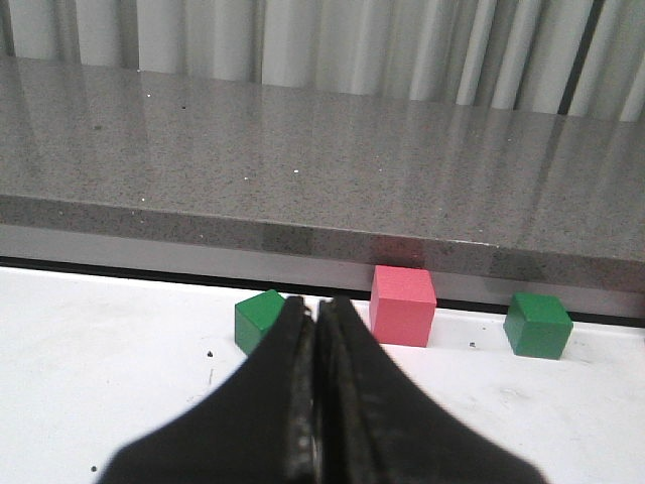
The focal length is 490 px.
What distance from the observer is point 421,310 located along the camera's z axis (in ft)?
1.65

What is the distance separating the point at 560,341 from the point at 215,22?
88.4 cm

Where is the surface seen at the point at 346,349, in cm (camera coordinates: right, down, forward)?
(0.4, 2.5, 9.4)

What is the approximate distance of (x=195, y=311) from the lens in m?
0.55

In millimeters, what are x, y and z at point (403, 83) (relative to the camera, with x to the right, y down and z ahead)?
(179, -303, 1102)

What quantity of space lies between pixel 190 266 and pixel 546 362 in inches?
16.09

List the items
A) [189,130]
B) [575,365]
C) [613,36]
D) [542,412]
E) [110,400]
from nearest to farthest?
[110,400] < [542,412] < [575,365] < [189,130] < [613,36]

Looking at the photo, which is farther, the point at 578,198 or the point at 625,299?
the point at 578,198

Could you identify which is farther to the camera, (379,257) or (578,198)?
(578,198)

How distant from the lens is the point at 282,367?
0.08m

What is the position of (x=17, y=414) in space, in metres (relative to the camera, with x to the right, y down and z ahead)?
(-0.254, 0.162, 0.414)

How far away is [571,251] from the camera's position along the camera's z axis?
1.813 ft

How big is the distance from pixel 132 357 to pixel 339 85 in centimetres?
79.8

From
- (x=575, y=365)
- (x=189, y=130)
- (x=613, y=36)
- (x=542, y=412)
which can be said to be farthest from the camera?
(x=613, y=36)

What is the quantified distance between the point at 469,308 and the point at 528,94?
2.286ft

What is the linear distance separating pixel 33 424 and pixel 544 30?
1.10 meters

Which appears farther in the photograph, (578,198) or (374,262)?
(578,198)

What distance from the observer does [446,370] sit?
1.650 feet

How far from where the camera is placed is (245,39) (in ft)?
3.52

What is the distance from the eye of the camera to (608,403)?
48.4cm

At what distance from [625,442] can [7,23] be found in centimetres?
131.4

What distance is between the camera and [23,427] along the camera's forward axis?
1.325 feet

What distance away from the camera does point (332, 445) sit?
8.9 cm
